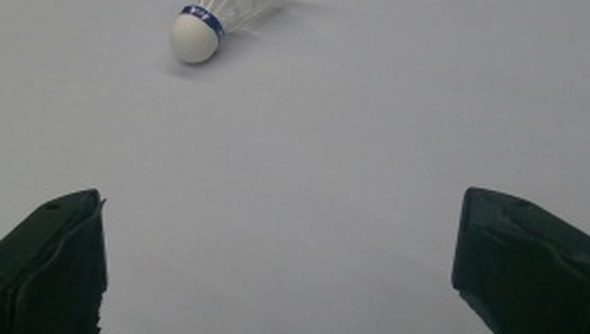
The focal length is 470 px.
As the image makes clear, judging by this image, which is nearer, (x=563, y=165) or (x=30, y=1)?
(x=563, y=165)

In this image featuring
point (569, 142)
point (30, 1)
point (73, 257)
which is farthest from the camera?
point (30, 1)

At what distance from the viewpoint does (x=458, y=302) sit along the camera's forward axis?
6.01 inches

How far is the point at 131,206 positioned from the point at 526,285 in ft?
0.473

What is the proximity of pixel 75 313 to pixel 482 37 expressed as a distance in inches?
9.83

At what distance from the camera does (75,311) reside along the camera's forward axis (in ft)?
0.248

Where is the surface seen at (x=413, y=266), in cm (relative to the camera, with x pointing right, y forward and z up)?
(4.0, 16.2, -3.4)

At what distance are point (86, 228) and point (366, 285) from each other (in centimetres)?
10.2

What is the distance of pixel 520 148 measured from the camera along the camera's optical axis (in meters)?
0.202

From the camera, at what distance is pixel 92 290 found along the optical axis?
8.2 cm

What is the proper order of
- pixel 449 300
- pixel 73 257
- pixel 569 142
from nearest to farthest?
pixel 73 257, pixel 449 300, pixel 569 142

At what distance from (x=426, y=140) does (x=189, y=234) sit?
108 millimetres

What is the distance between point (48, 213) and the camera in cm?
8.0

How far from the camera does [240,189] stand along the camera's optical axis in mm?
187

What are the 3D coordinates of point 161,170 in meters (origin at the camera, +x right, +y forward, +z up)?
(-0.058, 0.195, -0.001)

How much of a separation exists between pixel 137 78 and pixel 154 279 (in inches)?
5.01

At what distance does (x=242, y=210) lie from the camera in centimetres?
17.9

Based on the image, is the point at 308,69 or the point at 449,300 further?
the point at 308,69

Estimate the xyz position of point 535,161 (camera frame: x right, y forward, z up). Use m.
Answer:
(0.095, 0.197, 0.002)

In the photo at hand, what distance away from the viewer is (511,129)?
211 millimetres

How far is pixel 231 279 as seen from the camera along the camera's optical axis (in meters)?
0.158

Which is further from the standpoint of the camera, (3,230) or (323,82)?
(323,82)

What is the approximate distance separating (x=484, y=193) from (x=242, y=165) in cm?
11.8
